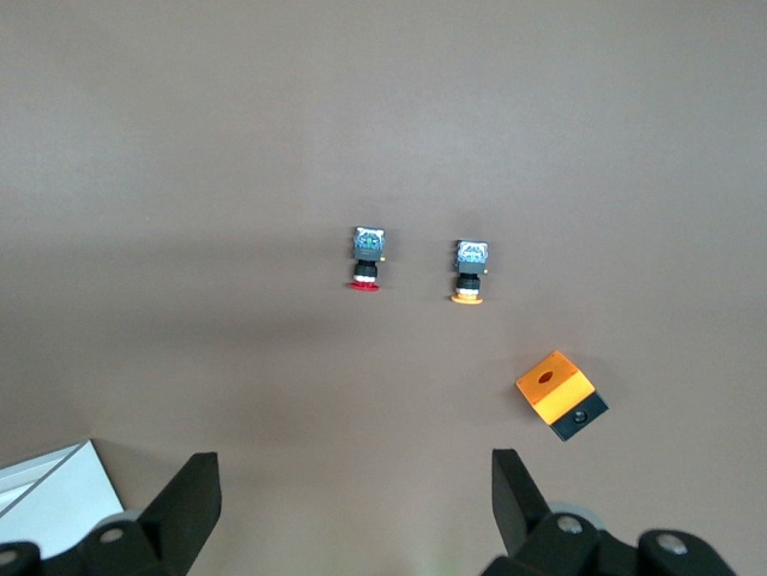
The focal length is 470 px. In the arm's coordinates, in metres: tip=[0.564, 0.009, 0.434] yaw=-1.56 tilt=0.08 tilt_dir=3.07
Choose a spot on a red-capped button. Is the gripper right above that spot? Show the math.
Red-capped button: pixel (368, 259)
Where the gripper would land: (376, 274)
Gap right in the picture ~ -0.009 m
Gap up in the picture ~ 0.018 m
Picture right, in the arm's axes = (cos(yaw), sin(yaw)) = (cos(-1.56), sin(-1.56)) = (0.011, -1.000)
Picture up, in the arm's axes = (-sin(yaw), cos(yaw)) = (1.000, 0.011)
Move = gap right * picture right + gap up * picture up = -0.009 * (0.011, -1.000) + 0.018 * (1.000, 0.011) = (0.018, 0.009) m
Target = tip + move = (0.564, 0.009) + (0.018, 0.009) = (0.582, 0.018) m
Length of the move = sqrt(0.018**2 + 0.009**2) = 0.02012 m
Lined up (within 0.02 m)? 0.02012 >= 0.02, so no
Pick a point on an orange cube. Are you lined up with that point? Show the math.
Orange cube: pixel (560, 394)
Where the gripper would land: (376, 274)
Gap right in the picture ~ 0.219 m
Gap up in the picture ~ -0.139 m
Picture right, in the arm's axes = (cos(yaw), sin(yaw)) = (cos(-1.56), sin(-1.56)) = (0.011, -1.000)
Picture up, in the arm's axes = (-sin(yaw), cos(yaw)) = (1.000, 0.011)
Move = gap right * picture right + gap up * picture up = 0.219 * (0.011, -1.000) + (-0.139) * (1.000, 0.011) = (-0.137, -0.221) m
Target = tip + move = (0.564, 0.009) + (-0.137, -0.221) = (0.427, -0.212) m
Length of the move = sqrt((-0.137)**2 + (-0.221)**2) = 0.260 m
Lined up (within 0.02 m)? 0.260 >= 0.02, so no
